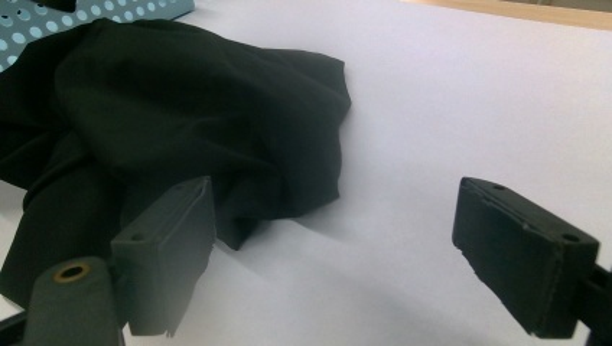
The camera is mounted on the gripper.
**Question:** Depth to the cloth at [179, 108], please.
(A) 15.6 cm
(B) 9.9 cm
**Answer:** A

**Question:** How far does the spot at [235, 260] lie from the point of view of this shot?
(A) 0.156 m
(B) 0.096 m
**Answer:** A

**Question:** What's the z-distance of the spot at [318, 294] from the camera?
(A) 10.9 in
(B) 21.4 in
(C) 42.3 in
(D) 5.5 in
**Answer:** D

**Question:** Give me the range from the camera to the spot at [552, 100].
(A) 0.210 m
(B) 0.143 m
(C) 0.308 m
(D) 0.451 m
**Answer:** A

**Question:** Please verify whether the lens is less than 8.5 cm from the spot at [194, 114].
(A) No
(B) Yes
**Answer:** A

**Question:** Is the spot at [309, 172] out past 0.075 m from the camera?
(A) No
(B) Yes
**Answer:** B

